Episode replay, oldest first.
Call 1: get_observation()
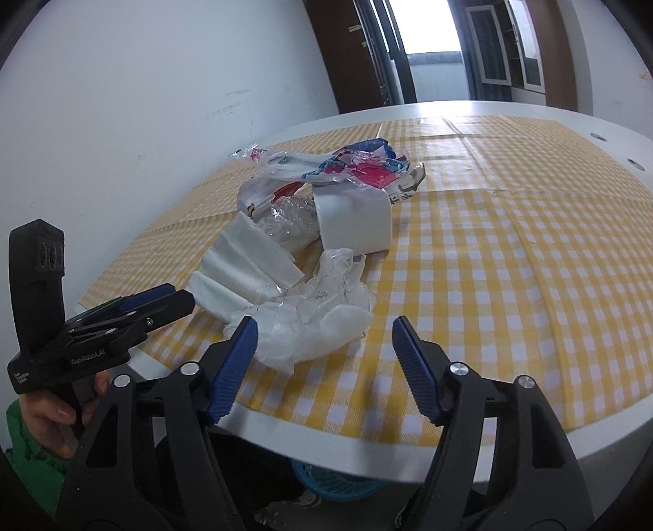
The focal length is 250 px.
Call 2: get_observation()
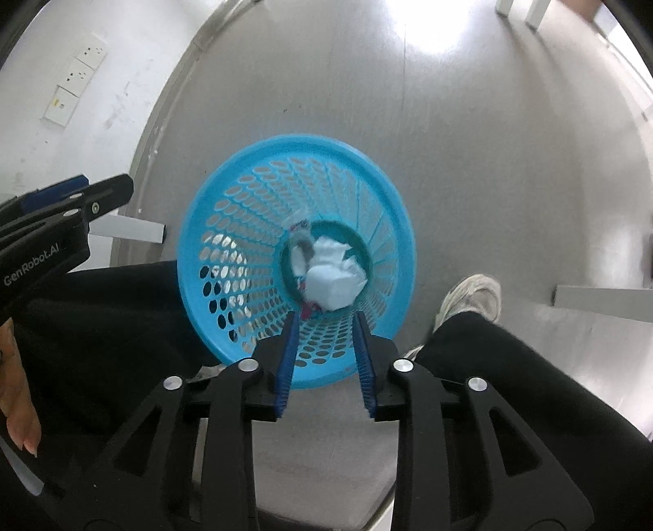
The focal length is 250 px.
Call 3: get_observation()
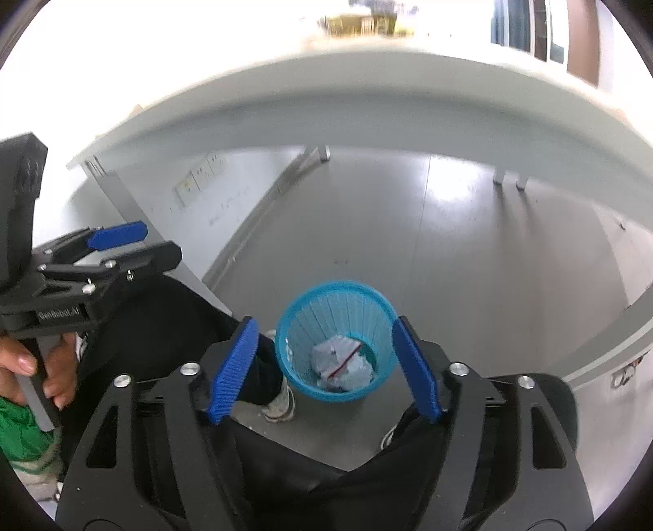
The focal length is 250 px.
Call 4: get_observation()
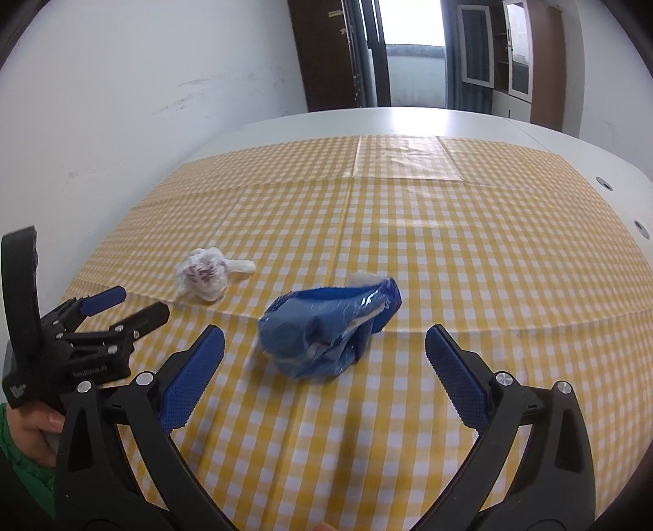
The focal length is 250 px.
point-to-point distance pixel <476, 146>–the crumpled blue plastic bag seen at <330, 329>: 58.6 centimetres
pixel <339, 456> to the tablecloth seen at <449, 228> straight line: 27.5 centimetres
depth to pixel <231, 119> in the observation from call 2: 55.7 centimetres
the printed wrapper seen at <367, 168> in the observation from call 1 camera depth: 17.7 centimetres
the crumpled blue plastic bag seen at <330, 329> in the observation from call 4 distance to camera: 13.1 centimetres
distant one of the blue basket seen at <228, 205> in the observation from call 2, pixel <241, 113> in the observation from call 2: pixel <241, 113> in the observation from call 2
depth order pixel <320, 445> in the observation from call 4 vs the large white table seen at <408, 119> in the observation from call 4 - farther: the large white table seen at <408, 119> in the observation from call 4
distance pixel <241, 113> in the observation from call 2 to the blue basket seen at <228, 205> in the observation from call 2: 40.7 centimetres
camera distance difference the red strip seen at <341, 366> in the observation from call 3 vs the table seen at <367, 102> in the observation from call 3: 49.4 centimetres
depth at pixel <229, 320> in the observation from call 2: 31.4 centimetres
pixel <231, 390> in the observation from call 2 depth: 6.6 centimetres
